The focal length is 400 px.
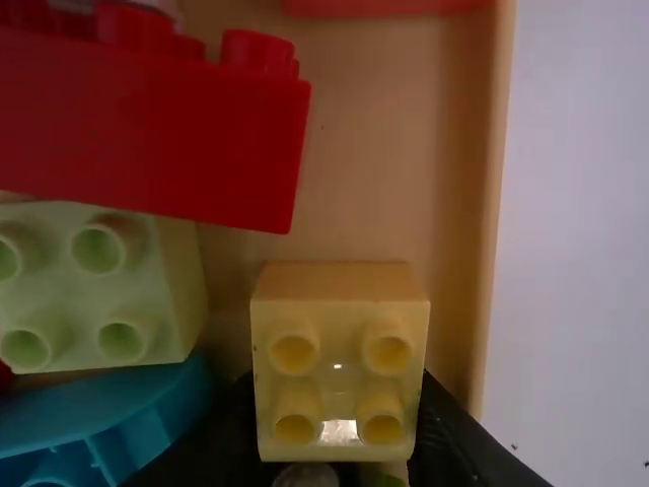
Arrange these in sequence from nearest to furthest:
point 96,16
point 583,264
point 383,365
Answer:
point 96,16 < point 383,365 < point 583,264

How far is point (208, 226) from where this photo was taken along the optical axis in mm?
84

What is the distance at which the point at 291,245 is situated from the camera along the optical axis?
8.6 centimetres

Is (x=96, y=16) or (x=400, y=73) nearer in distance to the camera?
(x=96, y=16)

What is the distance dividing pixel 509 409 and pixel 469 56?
88 mm

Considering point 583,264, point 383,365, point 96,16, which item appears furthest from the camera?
point 583,264

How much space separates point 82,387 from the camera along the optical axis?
0.268 feet

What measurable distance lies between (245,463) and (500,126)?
8.5 centimetres

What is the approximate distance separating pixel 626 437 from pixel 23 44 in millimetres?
153

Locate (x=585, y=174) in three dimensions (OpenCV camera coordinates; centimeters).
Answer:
(5.5, -1.6, 8.5)

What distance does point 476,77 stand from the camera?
0.08m

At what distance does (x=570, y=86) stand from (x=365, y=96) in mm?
42

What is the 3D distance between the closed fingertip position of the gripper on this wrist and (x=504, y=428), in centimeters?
5.0

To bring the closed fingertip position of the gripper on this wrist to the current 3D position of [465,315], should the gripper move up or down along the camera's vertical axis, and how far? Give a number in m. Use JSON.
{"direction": "up", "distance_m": 0.019}

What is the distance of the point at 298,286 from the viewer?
74mm

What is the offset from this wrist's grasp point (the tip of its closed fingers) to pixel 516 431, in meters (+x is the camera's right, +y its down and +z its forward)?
(0.050, 0.016, 0.013)

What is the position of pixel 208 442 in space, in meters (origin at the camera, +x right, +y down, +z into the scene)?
(-0.019, 0.030, 0.061)

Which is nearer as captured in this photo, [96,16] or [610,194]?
[96,16]

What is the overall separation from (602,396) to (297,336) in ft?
0.29

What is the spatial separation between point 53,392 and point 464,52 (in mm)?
108

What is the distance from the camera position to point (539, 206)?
87 mm

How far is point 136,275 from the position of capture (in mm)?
67

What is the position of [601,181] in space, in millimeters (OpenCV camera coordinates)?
(59, -14, 86)

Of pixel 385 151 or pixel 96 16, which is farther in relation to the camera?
pixel 385 151

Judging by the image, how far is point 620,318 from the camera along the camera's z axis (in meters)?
0.10

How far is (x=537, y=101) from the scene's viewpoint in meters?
0.08

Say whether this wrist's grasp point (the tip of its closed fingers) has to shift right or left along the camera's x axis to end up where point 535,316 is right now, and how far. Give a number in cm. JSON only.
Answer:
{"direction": "right", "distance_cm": 4.9}
